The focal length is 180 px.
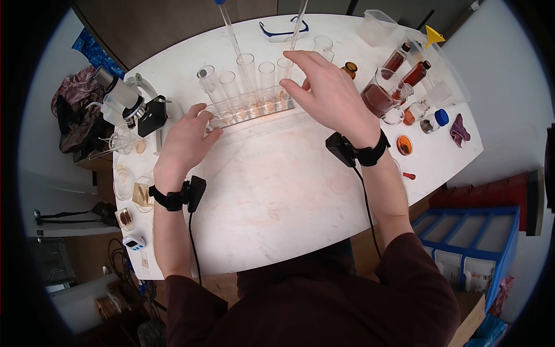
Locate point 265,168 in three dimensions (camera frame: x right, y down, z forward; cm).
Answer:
(-5.4, 0.0, 40.1)

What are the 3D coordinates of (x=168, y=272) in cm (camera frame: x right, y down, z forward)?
(-24.9, 21.4, 25.5)

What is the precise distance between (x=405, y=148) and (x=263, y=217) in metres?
0.429

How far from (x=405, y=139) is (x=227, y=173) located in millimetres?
497

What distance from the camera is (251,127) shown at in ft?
1.371

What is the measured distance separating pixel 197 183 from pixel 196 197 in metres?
0.029

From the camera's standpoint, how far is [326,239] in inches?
15.11

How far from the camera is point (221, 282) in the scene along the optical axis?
1028mm

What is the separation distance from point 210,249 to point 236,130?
0.295 meters

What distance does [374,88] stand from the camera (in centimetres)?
37.0

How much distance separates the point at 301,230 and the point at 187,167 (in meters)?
0.271

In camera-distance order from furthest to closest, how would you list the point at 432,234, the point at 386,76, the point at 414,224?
the point at 414,224 → the point at 432,234 → the point at 386,76

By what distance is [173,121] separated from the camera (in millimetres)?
392

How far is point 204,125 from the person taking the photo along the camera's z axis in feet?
1.003

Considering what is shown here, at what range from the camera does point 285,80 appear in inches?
10.27

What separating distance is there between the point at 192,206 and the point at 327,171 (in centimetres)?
30.8

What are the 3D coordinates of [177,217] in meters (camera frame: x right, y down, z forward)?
(-0.211, 0.091, 0.278)

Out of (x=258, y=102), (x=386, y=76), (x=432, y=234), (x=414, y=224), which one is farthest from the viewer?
(x=414, y=224)

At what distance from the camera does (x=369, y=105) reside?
39.6 cm

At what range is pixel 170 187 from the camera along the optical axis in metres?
0.240

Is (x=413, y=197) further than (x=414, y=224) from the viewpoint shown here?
No

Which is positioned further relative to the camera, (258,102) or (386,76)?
(386,76)

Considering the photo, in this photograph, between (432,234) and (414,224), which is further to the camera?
(414,224)
